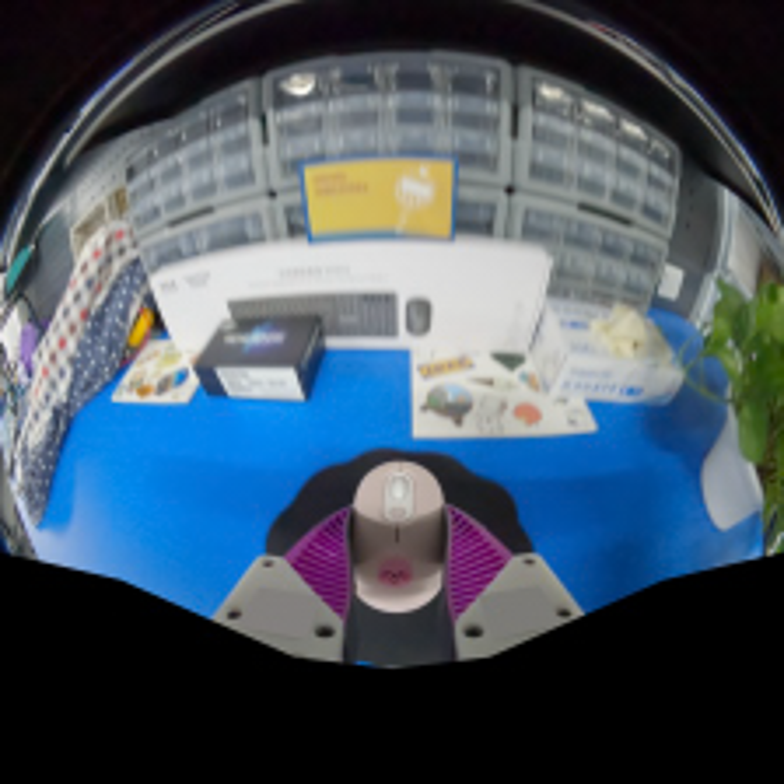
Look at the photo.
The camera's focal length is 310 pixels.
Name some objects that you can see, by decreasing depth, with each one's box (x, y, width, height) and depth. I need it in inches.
sticker sheet: [112, 340, 88, 62]; 15.0 in
sticker sheet: [410, 346, 188, 92]; 13.2 in
white keyboard box: [150, 238, 403, 116]; 12.8 in
black box: [192, 315, 134, 84]; 12.2 in
tissue box: [532, 304, 150, 98]; 11.2 in
black mouse pad: [266, 448, 266, 108]; 10.1 in
yellow card: [301, 158, 157, 84]; 9.9 in

